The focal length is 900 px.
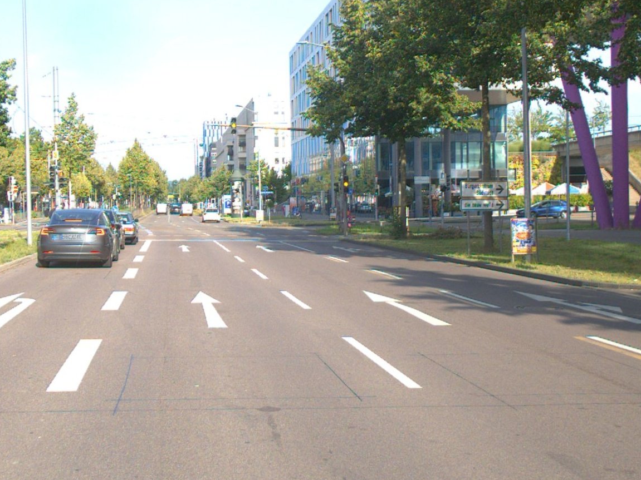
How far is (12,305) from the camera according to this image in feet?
48.0

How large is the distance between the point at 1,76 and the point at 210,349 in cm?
1726

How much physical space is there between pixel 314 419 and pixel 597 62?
22.1 meters

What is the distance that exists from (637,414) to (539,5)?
46.9 ft

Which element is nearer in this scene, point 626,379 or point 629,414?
point 629,414

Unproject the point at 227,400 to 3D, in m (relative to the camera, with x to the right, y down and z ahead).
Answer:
(-0.75, 1.23, 7.27)

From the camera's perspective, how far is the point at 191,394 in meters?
7.56

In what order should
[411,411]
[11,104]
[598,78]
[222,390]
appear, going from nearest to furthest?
[411,411] → [222,390] → [11,104] → [598,78]

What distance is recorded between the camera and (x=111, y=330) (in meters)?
11.6

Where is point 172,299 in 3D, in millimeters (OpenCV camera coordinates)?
(-2624, 1008, 15849)

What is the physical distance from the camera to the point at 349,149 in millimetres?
45986

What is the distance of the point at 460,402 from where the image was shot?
7366mm

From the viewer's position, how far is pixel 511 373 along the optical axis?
28.6 ft

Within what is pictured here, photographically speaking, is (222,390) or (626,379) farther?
(626,379)

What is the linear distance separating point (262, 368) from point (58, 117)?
43185mm

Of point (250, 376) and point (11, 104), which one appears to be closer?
point (250, 376)

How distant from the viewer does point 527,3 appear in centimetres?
1964

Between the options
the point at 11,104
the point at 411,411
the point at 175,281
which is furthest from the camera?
the point at 11,104

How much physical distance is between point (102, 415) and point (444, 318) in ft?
24.5

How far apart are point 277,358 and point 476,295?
8472 mm

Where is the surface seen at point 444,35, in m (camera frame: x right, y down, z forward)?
(4.04, -6.37, 29.61)

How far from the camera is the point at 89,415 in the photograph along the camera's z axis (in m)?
6.74

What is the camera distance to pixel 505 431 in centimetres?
646
